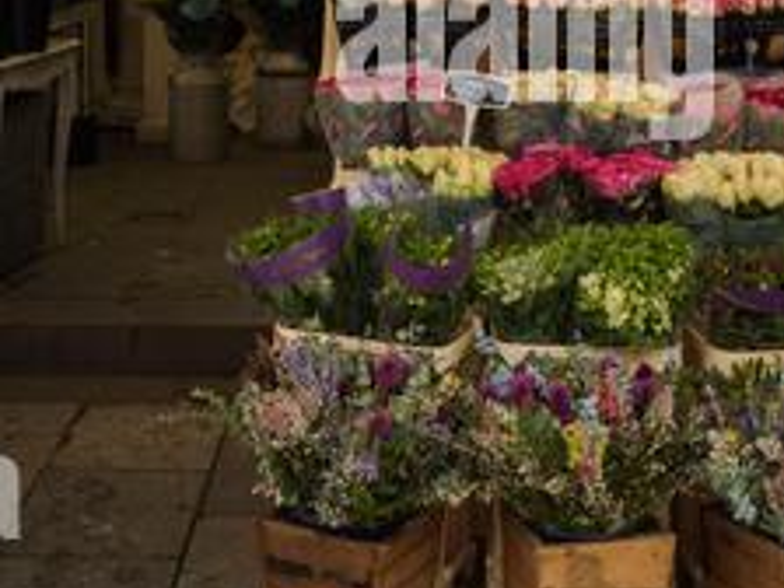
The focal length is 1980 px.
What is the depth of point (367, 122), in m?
5.46
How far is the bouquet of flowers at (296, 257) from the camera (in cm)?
437.1
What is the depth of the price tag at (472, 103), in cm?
515.2
